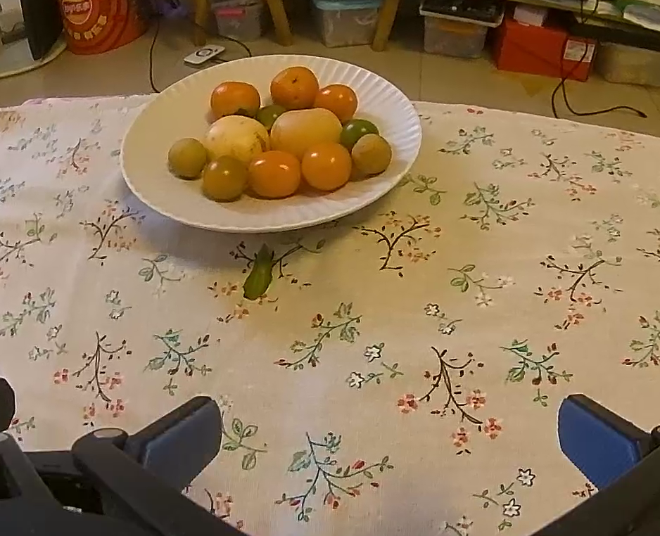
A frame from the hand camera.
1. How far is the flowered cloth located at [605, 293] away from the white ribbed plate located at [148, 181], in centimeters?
Close to 30.7 centimeters.
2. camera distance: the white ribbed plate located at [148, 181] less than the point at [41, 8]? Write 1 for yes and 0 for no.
1
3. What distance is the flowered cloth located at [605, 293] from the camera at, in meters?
I'd estimate 0.300 meters.
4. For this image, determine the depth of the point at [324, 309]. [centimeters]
It's 30.5 centimeters away.
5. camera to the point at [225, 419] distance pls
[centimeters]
I'd say 26.4 centimeters.
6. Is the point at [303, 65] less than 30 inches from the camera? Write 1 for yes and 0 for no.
1
